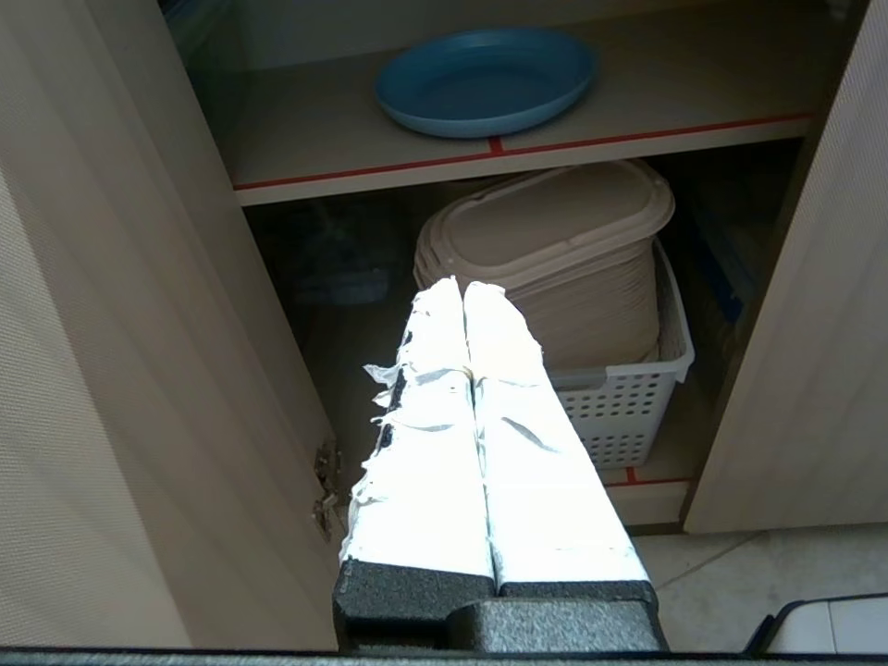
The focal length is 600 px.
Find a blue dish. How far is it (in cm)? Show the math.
Location: (487, 81)
Opposite edges: (377, 96), (594, 69)
Apparent size = sqrt((594 - 377)**2 + (96 - 69)**2) = 219 px
Physical size ~ 19.5 cm
Depth = focal length * physical size / apparent size = 600 * 19.5 / 219 = 53.4 cm
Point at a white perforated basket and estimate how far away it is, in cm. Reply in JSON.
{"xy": [614, 396], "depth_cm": 63.0}
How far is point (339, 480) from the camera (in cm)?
72.8
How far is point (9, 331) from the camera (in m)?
0.260
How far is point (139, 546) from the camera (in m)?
0.341
